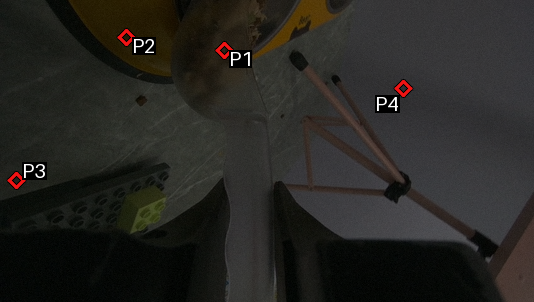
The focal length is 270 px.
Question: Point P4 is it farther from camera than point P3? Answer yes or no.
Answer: Yes.

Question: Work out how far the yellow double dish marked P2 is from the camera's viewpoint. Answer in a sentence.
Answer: It's roughly 0.162 metres from the lens.

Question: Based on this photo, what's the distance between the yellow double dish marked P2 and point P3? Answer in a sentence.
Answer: They're about 0.113 metres apart.

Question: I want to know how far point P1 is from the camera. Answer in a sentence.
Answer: The camera is 0.141 metres from point P1.

